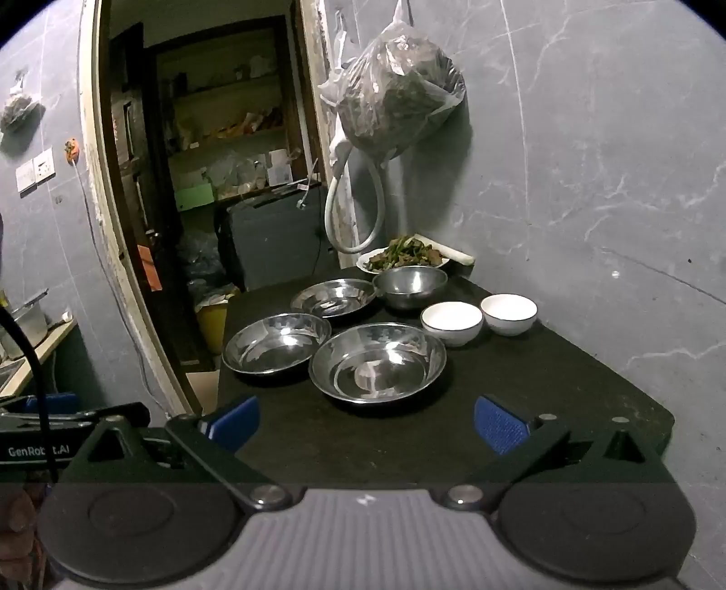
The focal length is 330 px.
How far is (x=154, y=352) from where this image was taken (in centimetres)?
98.7

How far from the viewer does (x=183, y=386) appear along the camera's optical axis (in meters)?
1.151

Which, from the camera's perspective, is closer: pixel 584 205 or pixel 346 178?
pixel 584 205

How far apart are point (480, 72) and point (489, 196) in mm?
221

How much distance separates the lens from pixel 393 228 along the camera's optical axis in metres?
0.993

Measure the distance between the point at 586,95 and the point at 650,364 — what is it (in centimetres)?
32.5

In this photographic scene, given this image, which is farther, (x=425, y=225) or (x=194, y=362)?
(x=194, y=362)

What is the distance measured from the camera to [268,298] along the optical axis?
0.709 m

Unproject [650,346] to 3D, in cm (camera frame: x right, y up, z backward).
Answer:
(33.0, -4.0, -28.4)

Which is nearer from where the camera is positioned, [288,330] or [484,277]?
[288,330]

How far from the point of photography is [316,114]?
89.9 cm

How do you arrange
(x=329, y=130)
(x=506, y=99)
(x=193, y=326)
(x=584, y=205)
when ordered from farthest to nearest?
1. (x=193, y=326)
2. (x=329, y=130)
3. (x=506, y=99)
4. (x=584, y=205)

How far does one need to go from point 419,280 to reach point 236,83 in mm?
2144

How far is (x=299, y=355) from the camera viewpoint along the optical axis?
0.484 metres

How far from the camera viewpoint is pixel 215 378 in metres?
1.785

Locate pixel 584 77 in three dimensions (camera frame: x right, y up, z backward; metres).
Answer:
(0.258, 0.276, -0.258)

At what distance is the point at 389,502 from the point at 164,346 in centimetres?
125.2

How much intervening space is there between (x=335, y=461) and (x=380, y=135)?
55.4cm

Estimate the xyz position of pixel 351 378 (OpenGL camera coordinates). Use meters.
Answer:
(-0.018, -0.081, -0.411)

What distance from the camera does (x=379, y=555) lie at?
3.9 cm

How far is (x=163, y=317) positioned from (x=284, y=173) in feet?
3.937

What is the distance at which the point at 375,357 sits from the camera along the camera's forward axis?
0.442 meters

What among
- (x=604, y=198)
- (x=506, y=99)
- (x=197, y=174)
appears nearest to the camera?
(x=604, y=198)
